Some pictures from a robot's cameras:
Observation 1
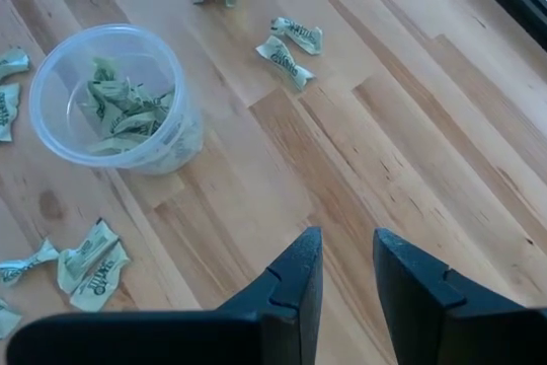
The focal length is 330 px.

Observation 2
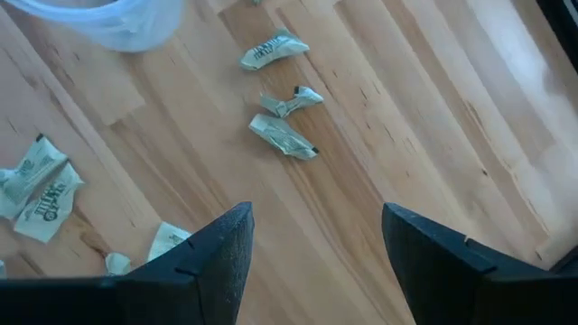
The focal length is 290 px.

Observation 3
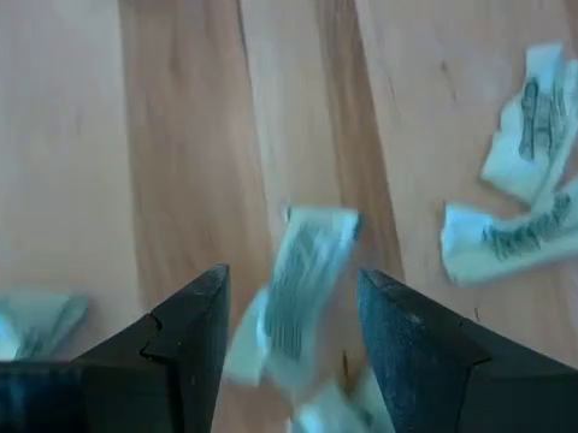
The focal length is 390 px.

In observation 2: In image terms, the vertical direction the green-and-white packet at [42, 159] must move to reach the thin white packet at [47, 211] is down.
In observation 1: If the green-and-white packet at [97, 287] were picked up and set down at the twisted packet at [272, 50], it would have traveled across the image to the right.
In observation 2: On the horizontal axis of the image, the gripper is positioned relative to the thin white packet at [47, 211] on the right.
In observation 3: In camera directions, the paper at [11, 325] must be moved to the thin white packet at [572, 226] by 17.6 cm to the right, 2.6 cm up and 3.0 cm forward.
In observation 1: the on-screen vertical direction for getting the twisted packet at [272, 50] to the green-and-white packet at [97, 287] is down
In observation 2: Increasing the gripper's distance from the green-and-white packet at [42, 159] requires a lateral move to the right.
